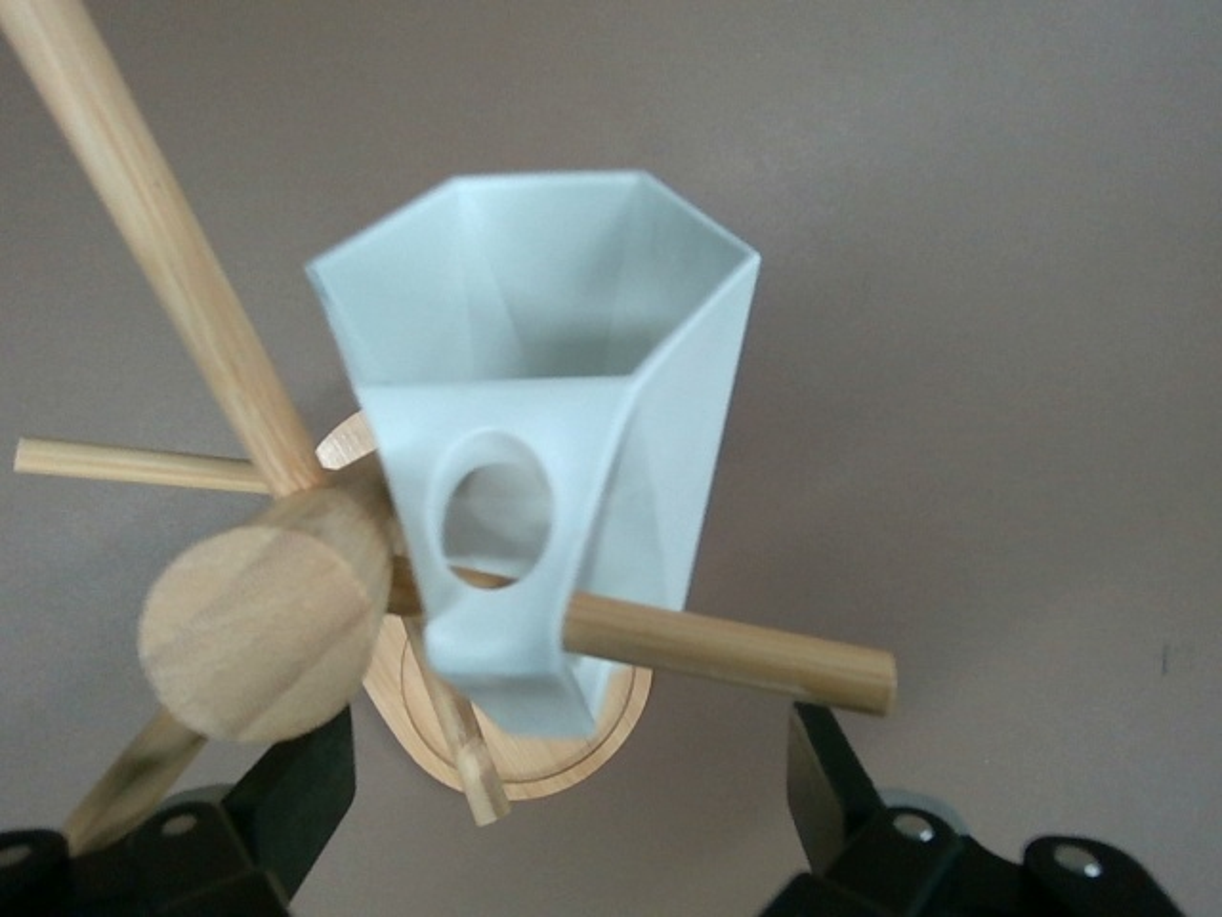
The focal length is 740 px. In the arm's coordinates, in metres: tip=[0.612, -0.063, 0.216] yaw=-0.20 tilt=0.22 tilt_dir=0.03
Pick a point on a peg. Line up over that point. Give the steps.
Peg: pixel (736, 654)
Spot straight below the gripper: (504, 573)
Error right in the picture ≈ 0.016 m
Error up in the picture ≈ 0.037 m, after correcting for the viewing angle (in raw pixels, the point is below the landing spot)
Picture right, in the arm's axes = (cos(yaw), sin(yaw)) = (cos(-0.20), sin(-0.20)) = (0.980, -0.199)
Picture up, in the arm's axes = (-sin(yaw), cos(yaw)) = (0.199, 0.980)
Move = error right * picture right + error up * picture up = 0.016 * (0.980, -0.199) + 0.037 * (0.199, 0.980) = (0.023, 0.033) m
New position = tip + move = (0.612, -0.063) + (0.023, 0.033) = (0.635, -0.030) m
Distance to move = sqrt(0.023^2 + 0.033^2) = 0.040 m
Lined up before the move (within 0.02 m)? 0.040 >= 0.02, so no
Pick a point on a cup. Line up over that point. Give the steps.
Cup: pixel (556, 363)
Spot straight below the gripper: (504, 573)
Error right in the picture ≈ 0.002 m
Error up in the picture ≈ 0.087 m
Picture right, in the arm's axes = (cos(yaw), sin(yaw)) = (cos(-0.20), sin(-0.20)) = (0.980, -0.199)
Picture up, in the arm's axes = (-sin(yaw), cos(yaw)) = (0.199, 0.980)
Move = error right * picture right + error up * picture up = 0.002 * (0.980, -0.199) + 0.087 * (0.199, 0.980) = (0.019, 0.085) m
New position = tip + move = (0.612, -0.063) + (0.019, 0.085) = (0.631, 0.022) m
Distance to move = sqrt(0.019^2 + 0.085^2) = 0.087 m
Lined up before the move (within 0.02 m)? 0.087 >= 0.02, so no
